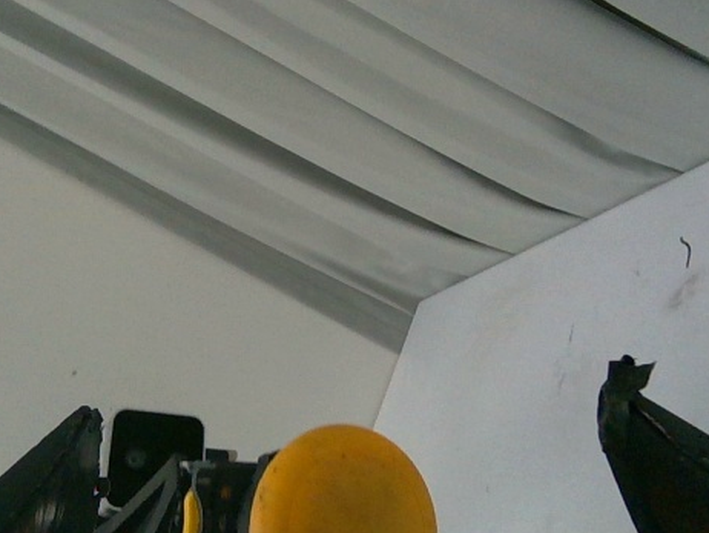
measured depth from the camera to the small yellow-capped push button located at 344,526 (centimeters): 10
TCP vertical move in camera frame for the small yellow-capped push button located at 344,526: down
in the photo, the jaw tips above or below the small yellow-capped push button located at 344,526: above
